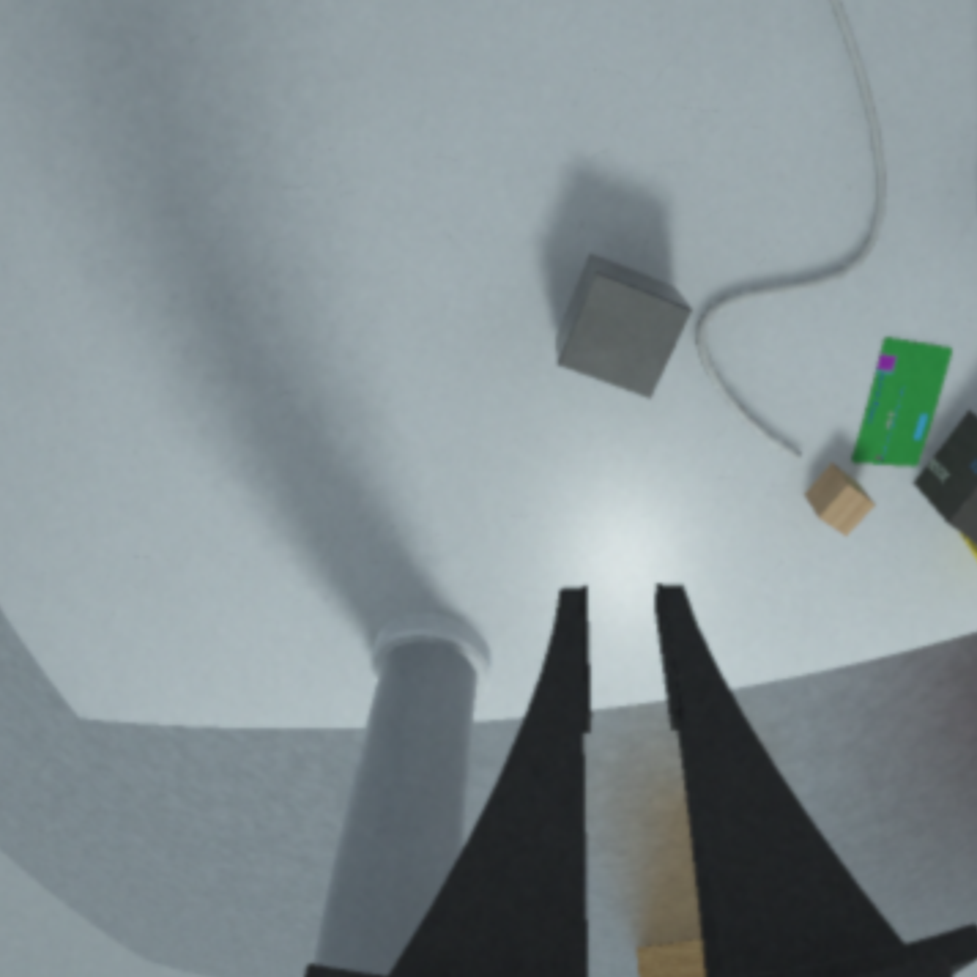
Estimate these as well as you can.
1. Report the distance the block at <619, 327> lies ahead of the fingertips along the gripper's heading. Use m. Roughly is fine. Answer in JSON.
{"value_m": 0.17}
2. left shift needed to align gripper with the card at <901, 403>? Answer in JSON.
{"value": false}
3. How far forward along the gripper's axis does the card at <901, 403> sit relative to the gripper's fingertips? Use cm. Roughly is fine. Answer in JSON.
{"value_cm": 22}
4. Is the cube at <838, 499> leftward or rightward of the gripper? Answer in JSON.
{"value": "right"}
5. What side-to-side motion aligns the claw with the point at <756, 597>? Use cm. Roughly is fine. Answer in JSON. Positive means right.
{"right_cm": 12}
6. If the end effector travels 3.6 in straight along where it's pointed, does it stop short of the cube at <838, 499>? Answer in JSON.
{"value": true}
